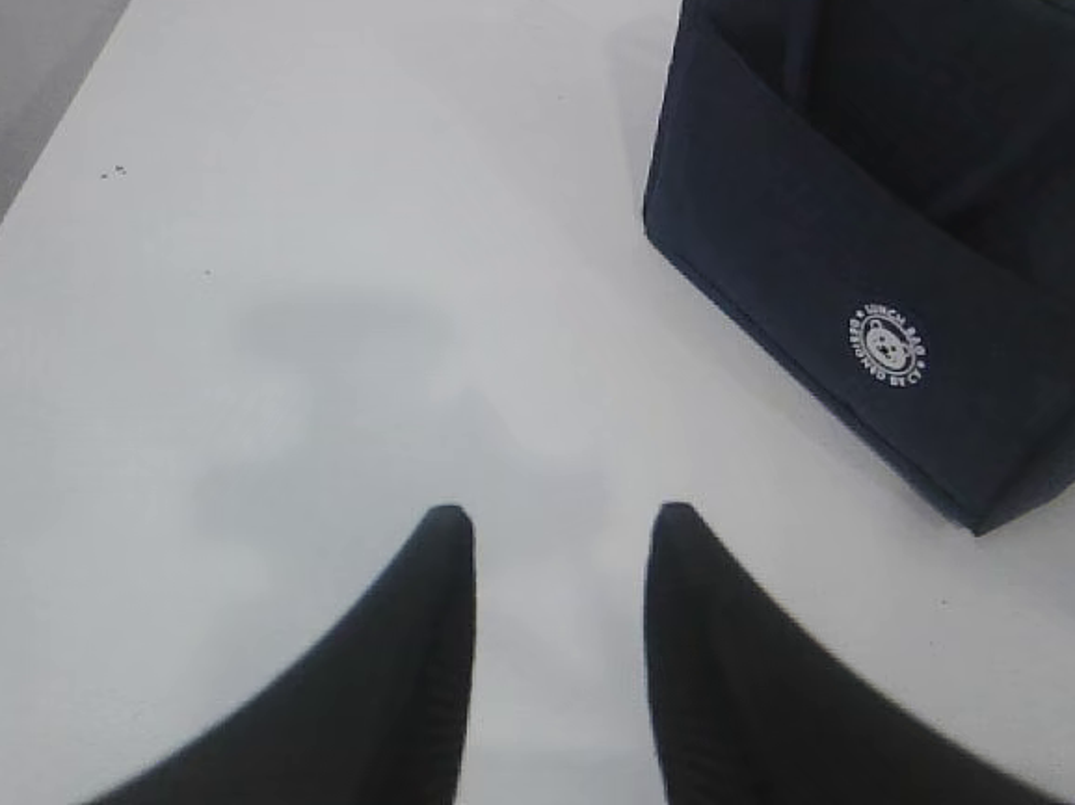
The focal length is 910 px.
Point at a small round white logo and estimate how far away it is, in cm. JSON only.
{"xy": [893, 341], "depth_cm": 24.4}
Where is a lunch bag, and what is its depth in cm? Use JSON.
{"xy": [917, 192], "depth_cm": 22.4}
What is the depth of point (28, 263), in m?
0.317
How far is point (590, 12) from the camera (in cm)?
43.1
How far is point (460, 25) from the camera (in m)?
0.420
